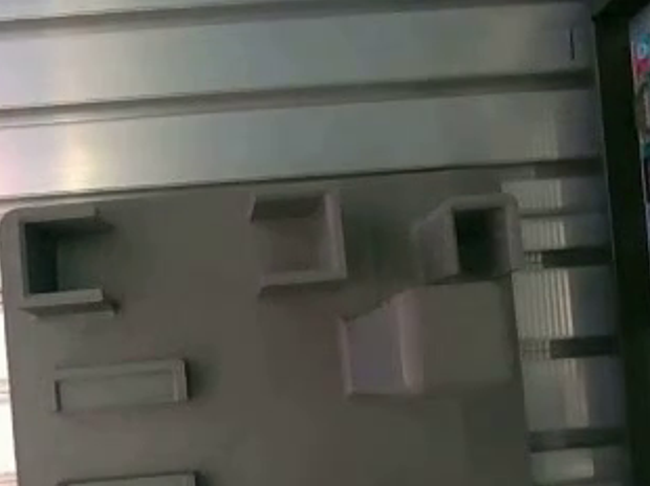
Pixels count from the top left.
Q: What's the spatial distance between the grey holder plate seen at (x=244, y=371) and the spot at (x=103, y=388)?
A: approx 5.9 centimeters
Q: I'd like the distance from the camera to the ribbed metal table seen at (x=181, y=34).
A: It's roughly 37.3 centimeters from the lens.
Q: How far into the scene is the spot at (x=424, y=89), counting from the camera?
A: Maybe 38.5 centimeters.
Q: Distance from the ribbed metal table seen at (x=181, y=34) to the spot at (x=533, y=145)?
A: I get 16.2 centimeters.
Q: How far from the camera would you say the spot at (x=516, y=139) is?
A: 38.6 centimeters, roughly.
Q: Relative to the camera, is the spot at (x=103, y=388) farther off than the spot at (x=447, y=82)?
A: No
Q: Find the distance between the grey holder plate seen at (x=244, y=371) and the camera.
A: Roughly 34.6 centimeters.
